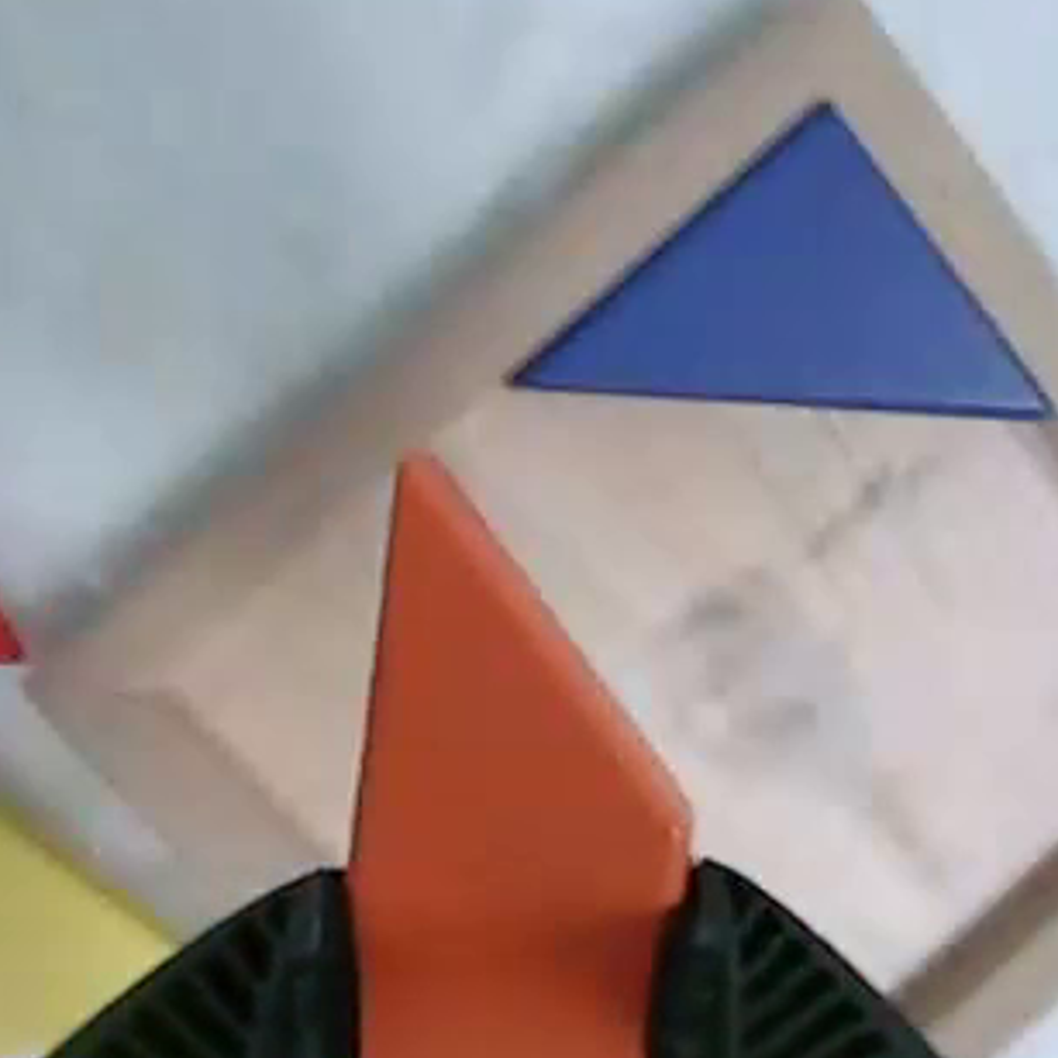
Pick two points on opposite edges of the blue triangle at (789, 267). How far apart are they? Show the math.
Physical size ≈ 3.2 cm
Edges: (781, 402), (799, 120)
Size in the image = √((799 − 781)² + (402 − 120)²) = 283 px
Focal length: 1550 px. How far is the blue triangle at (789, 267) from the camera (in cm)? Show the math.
Distance = focal length × physical size ÷ size in the image = 1550 × 3.2 ÷ 283 = 17.5 cm
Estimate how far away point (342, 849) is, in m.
0.191
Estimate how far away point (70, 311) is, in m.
0.176
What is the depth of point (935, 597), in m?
0.204
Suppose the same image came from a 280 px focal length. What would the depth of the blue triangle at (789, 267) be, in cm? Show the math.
Distance = focal length × physical size ÷ size in the image = 280 × 3.2 ÷ 283 = 3.2 cm
